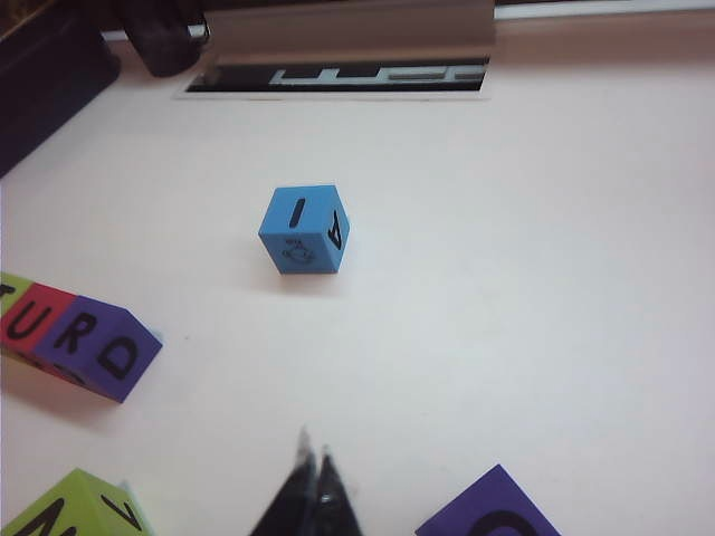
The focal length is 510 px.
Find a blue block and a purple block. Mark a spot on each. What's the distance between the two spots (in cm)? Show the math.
Blue block: at (304, 231), depth ≈ 37.0 cm
Purple block: at (97, 345), depth ≈ 34.2 cm
Offset in the image plane ≈ 15.6 cm
Depth offset = 37.0 − 34.2 = 2.8 cm
Total distance = √(offset in the image plane² + depth offset²) = √(15.6² + 2.8²) = 15.8 cm
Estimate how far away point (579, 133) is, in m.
0.446
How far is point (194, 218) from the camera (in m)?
0.487
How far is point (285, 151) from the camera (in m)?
0.523
